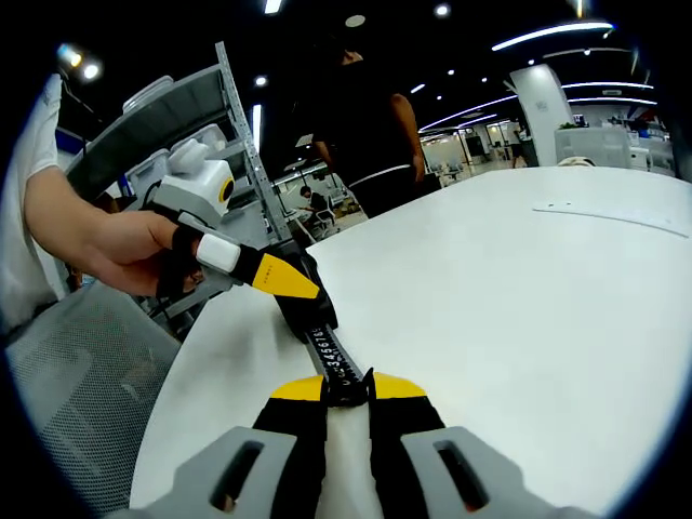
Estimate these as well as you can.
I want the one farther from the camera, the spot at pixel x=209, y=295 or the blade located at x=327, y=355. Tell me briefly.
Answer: I'd go with the spot at pixel x=209, y=295.
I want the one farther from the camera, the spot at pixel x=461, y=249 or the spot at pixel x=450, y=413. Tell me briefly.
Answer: I'd go with the spot at pixel x=461, y=249.
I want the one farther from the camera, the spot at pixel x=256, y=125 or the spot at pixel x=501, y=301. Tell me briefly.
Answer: I'd go with the spot at pixel x=256, y=125.
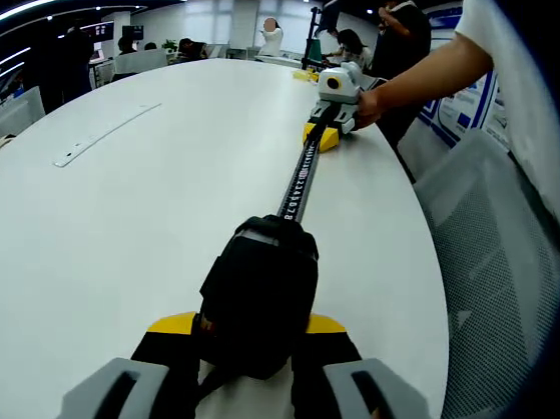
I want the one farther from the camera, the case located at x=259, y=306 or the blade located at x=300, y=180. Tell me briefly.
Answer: I'd go with the blade.
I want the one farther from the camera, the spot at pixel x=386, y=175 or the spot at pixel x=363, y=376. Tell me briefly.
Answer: I'd go with the spot at pixel x=386, y=175.
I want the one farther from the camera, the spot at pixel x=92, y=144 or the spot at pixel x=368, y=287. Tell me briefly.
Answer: I'd go with the spot at pixel x=92, y=144.
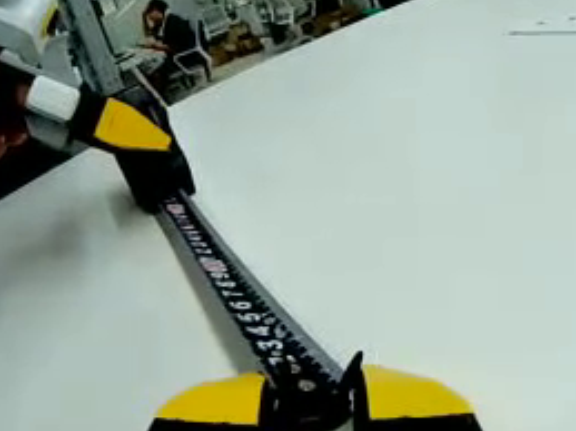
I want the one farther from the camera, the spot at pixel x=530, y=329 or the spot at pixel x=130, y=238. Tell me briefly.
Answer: I'd go with the spot at pixel x=130, y=238.
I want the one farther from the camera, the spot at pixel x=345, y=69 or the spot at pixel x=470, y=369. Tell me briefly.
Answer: I'd go with the spot at pixel x=345, y=69.
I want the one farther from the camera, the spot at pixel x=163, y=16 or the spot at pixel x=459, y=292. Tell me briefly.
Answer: I'd go with the spot at pixel x=163, y=16.
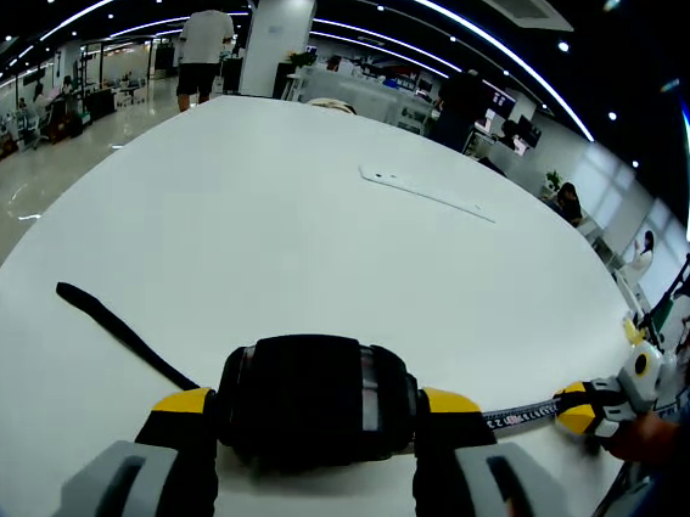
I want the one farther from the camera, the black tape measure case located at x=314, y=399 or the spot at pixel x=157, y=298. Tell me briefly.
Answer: I'd go with the spot at pixel x=157, y=298.
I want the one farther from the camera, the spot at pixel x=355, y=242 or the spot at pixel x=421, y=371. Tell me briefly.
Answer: I'd go with the spot at pixel x=355, y=242.
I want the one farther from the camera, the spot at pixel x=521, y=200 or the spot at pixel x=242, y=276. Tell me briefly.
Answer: I'd go with the spot at pixel x=521, y=200.
